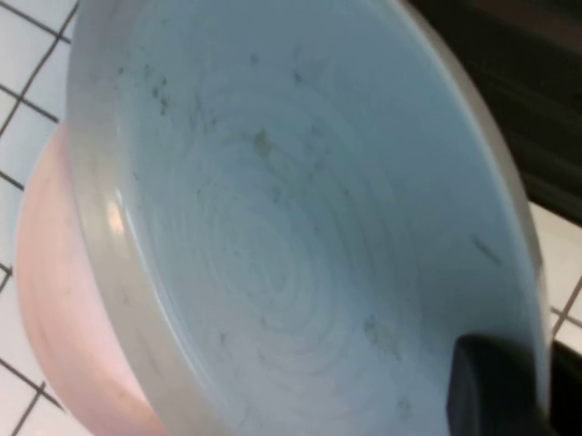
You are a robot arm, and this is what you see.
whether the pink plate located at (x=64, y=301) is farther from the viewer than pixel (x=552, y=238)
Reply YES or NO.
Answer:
YES
